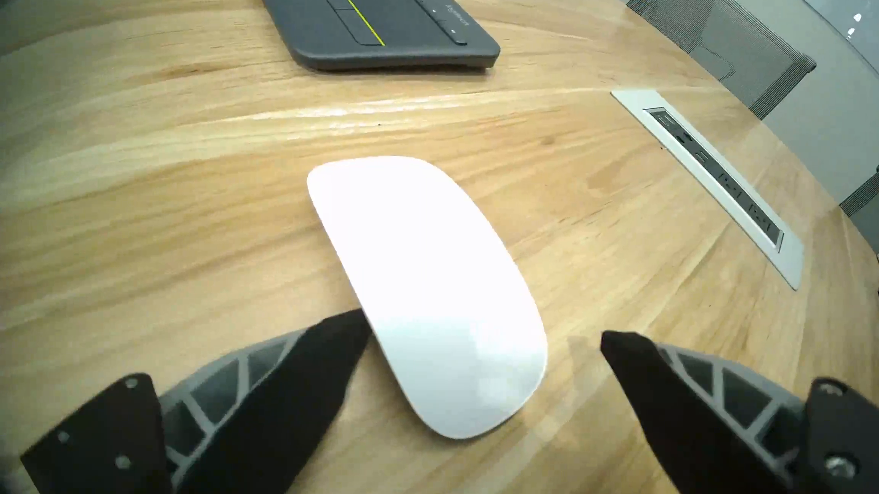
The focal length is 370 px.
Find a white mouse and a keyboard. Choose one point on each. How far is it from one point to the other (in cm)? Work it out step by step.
White mouse: pixel (442, 292), depth ≈ 11.7 cm
Keyboard: pixel (347, 0), depth ≈ 21.2 cm
Difference across the image ≈ 17.6 cm
Depth difference = 21.2 - 11.7 = 9.5 cm
Total distance = √(difference across the image² + depth difference²) = √(17.6² + 9.5²) = 20.0 cm
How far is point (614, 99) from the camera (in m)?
0.347
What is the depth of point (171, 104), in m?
0.132
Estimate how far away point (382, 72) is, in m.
0.206
